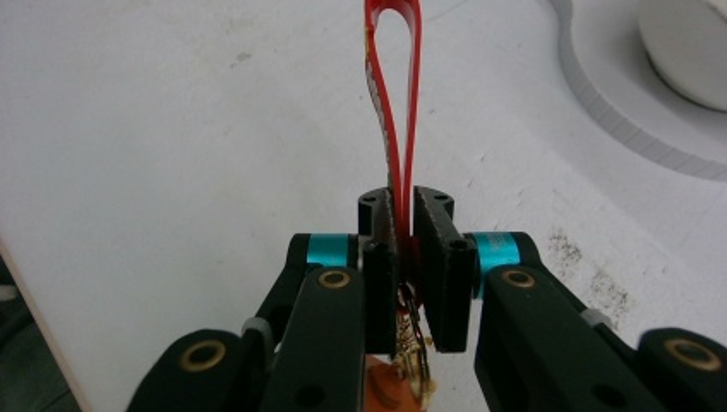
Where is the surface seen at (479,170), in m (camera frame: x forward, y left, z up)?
(0.211, -0.066, 0.020)

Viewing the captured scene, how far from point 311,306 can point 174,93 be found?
0.21 metres

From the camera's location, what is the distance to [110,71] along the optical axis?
0.759ft

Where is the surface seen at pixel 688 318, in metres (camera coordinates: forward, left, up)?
(0.179, -0.157, -0.055)

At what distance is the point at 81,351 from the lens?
0.16 m

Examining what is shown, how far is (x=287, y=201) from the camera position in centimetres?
19.8

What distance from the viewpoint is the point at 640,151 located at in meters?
0.22

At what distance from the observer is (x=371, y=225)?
0.10 m

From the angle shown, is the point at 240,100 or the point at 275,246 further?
the point at 240,100

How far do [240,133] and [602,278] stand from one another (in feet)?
0.68

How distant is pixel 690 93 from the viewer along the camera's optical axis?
21.1cm

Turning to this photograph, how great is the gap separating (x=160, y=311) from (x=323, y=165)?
0.353 ft

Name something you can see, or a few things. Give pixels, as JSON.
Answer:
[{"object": "red strap", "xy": [395, 110]}]

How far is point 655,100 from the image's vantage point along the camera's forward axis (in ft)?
0.73

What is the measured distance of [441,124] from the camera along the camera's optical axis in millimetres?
223

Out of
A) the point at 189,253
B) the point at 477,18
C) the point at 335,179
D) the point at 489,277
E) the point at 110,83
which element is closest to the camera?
the point at 489,277

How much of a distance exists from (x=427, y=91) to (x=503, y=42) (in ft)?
0.24

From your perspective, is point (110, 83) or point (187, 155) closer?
point (187, 155)
